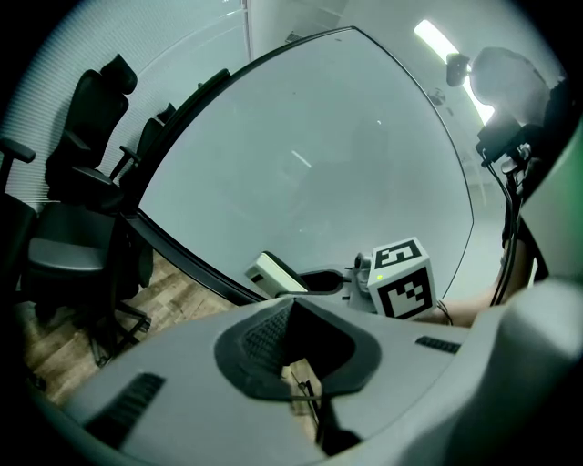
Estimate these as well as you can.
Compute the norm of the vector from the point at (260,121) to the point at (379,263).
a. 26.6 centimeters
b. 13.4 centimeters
a
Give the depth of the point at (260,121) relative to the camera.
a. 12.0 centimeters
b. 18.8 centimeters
b
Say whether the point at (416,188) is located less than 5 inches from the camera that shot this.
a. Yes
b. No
b
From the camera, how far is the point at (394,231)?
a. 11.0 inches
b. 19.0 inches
a
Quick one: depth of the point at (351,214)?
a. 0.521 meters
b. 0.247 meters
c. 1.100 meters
b
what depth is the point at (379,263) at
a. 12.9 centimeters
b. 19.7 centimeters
a
